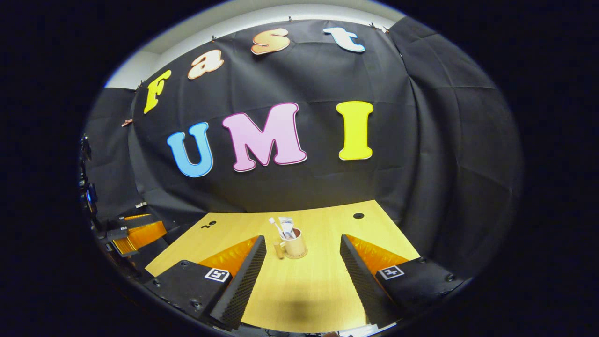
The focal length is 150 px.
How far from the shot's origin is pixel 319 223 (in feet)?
2.219

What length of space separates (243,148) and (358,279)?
26.95 inches

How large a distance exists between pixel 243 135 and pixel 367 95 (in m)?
0.606

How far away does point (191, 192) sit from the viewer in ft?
2.618

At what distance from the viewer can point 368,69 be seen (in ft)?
1.596

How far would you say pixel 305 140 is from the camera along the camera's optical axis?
649 mm

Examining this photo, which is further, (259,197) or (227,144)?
(259,197)

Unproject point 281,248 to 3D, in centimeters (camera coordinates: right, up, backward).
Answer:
(-5.9, -33.3, -53.7)

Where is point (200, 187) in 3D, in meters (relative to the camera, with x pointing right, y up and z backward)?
(-0.574, -0.088, -0.772)

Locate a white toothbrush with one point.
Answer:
(275,225)

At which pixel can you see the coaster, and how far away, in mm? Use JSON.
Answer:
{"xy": [296, 257], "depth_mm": 475}

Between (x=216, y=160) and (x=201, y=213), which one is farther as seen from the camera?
(x=201, y=213)

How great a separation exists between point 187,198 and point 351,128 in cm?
106.7

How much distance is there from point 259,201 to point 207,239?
377mm

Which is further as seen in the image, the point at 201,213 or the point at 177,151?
the point at 201,213

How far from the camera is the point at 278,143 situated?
65.0cm

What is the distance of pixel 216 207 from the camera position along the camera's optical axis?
0.856 meters

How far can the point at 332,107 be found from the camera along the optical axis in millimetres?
581

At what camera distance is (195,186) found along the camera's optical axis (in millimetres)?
772
